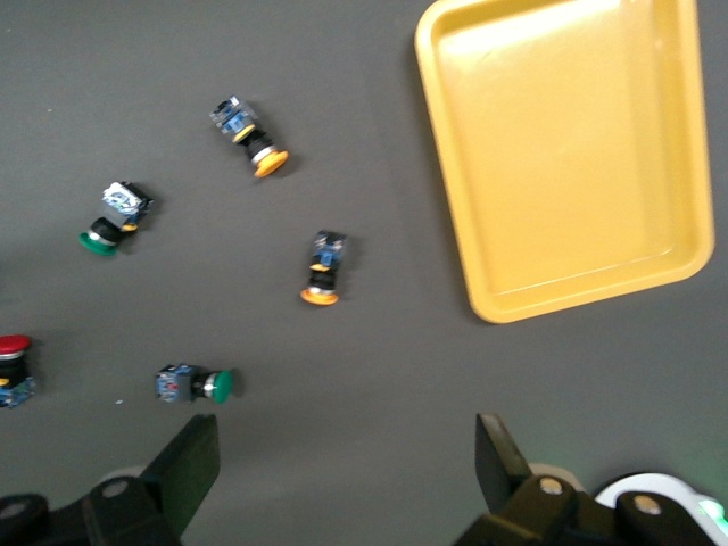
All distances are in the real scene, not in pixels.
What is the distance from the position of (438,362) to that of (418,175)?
0.720 ft

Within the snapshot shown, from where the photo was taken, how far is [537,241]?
1.609 ft

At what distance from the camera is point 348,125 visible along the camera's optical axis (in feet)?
1.530

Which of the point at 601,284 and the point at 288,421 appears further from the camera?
the point at 288,421

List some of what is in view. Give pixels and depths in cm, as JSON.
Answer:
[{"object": "yellow tray", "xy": [568, 149], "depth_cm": 46.8}]

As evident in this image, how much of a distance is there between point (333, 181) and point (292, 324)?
0.565ft

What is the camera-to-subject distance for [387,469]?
0.559 m

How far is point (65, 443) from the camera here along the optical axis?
21.81 inches

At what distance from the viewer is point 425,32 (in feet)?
1.355

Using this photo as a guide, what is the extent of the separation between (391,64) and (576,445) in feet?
1.650

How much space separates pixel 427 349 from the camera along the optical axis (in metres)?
0.522

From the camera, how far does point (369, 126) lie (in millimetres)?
466

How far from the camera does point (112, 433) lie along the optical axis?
551 mm

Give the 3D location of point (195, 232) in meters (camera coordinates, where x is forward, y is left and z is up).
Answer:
(0.494, 0.193, 0.047)

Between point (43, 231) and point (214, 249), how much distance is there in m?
0.195

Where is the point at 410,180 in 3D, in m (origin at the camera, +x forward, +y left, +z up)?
(0.478, -0.047, 0.103)

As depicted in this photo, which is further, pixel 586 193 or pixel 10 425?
pixel 10 425

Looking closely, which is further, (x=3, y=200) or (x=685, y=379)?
(x=685, y=379)
